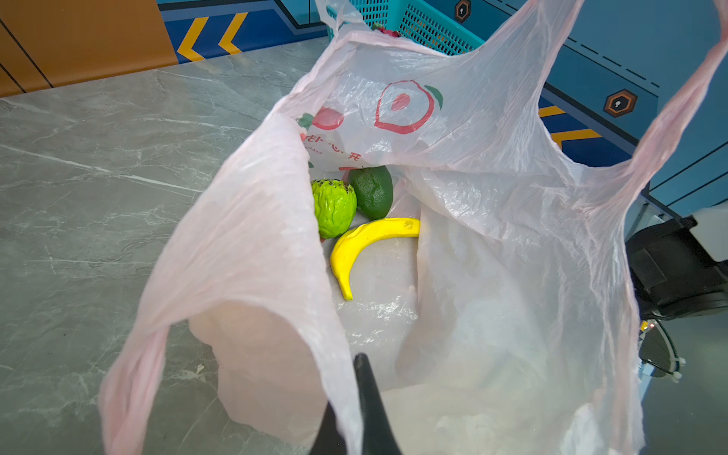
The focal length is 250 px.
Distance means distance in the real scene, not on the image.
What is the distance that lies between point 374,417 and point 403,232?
300mm

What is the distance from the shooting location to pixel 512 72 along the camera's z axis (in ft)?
0.646

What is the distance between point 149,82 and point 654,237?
763 mm

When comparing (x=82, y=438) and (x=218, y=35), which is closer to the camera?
(x=82, y=438)

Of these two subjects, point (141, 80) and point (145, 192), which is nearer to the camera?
point (145, 192)

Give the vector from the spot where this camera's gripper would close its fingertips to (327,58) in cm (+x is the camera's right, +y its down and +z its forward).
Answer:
(-2.0, -16.3, 9.4)

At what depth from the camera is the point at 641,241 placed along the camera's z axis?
0.934 feet

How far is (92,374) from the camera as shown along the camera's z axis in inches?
9.46

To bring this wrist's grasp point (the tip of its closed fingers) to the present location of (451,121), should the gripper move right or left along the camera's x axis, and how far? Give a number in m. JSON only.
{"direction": "right", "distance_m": 0.090}

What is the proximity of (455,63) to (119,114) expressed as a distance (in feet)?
1.658

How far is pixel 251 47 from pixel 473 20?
0.534 meters

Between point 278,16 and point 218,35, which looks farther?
point 278,16

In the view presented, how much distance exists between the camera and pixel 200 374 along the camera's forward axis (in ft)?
0.831

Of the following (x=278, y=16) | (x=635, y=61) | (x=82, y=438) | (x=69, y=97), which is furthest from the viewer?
(x=278, y=16)

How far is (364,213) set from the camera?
362 millimetres

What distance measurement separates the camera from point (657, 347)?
34.8cm

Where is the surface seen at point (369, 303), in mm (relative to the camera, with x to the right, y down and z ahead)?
(18, 94, 316)

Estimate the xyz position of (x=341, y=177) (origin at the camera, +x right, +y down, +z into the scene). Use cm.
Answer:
(-1.9, -5.6, 34.1)

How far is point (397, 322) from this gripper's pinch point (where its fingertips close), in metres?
0.231

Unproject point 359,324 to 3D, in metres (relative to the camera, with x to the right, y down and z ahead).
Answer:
(0.005, 0.113, 0.301)

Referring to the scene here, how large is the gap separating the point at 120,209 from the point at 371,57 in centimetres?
35.6

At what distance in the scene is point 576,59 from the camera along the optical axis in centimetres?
50.4

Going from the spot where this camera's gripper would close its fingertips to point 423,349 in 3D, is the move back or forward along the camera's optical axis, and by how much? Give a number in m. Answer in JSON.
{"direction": "forward", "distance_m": 0.185}

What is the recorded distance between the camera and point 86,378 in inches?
9.37

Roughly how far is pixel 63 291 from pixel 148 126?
9.98 inches

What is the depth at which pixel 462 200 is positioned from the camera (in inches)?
10.90

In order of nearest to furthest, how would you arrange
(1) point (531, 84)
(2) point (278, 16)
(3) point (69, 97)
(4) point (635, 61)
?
(1) point (531, 84) → (3) point (69, 97) → (4) point (635, 61) → (2) point (278, 16)
